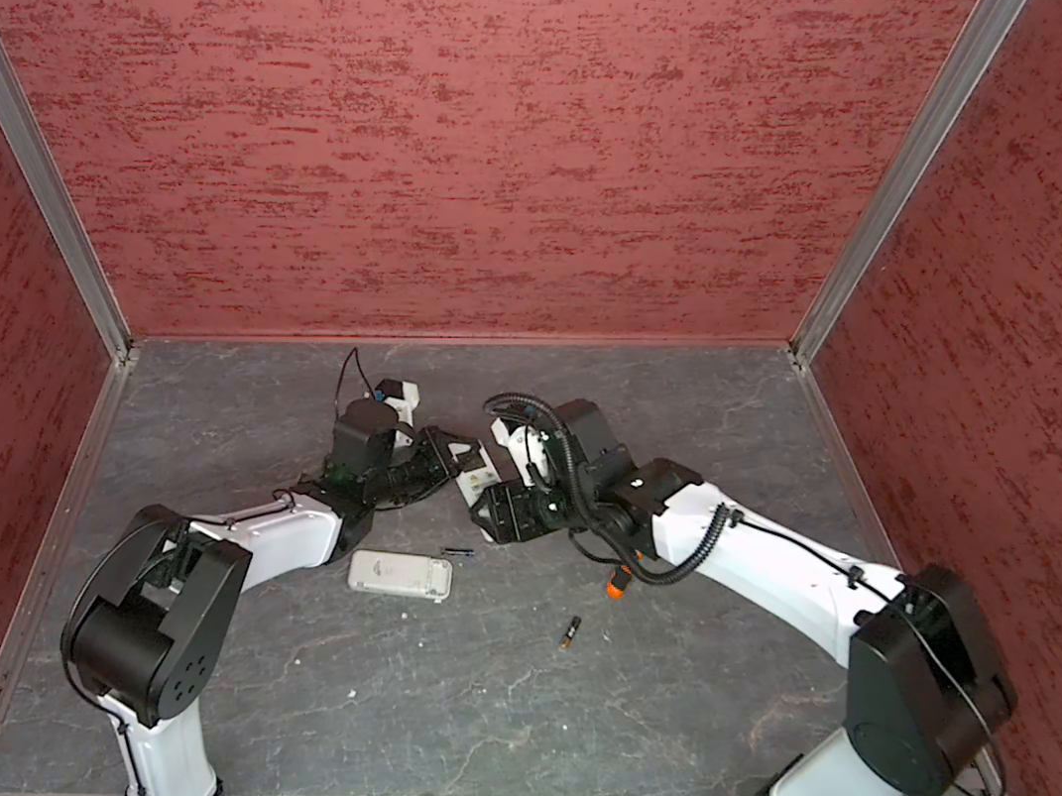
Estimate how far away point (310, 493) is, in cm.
72.3
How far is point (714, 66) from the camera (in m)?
0.91
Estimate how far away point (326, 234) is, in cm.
110.0
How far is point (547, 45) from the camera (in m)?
0.88
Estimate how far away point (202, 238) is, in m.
1.11
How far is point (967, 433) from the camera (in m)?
0.91
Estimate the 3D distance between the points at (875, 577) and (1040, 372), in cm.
51.3
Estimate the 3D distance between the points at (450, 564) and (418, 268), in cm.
47.6
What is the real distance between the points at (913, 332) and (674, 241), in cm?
35.4
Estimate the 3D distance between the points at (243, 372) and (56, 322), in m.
0.28
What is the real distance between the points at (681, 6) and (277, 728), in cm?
97.1
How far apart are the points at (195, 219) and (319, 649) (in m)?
0.65
